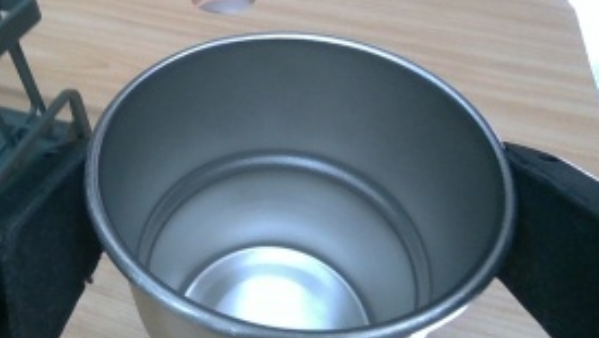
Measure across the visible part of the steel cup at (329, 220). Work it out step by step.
Actual size ≈ 6.6 cm
Opposite edges: (92, 220), (515, 220)
Size in the image = 515 − 92 = 423 px
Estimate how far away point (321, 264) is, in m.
0.139
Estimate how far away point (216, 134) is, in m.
0.120
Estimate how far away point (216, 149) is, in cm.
12.2
